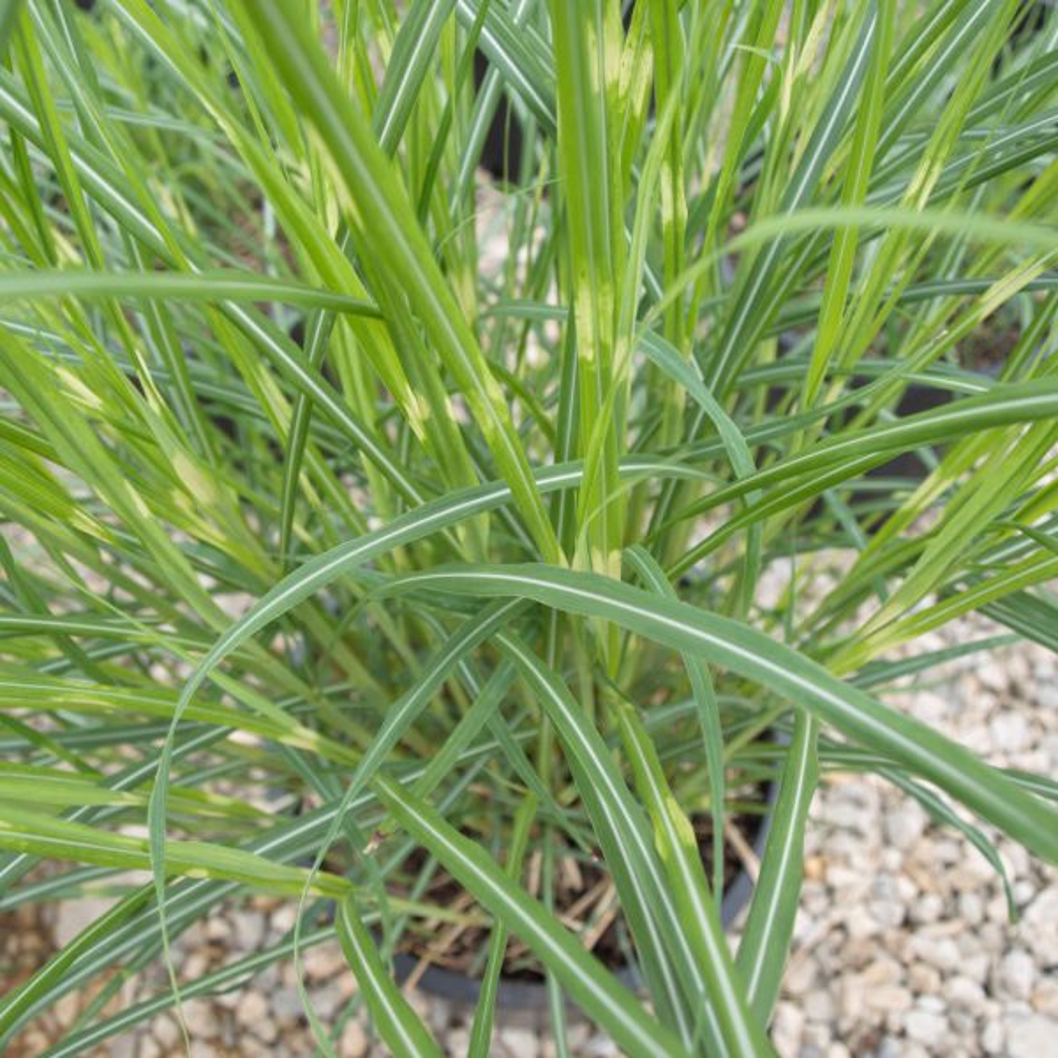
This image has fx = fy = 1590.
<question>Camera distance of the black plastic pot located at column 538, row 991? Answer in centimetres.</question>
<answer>Its depth is about 105.9 cm.</answer>
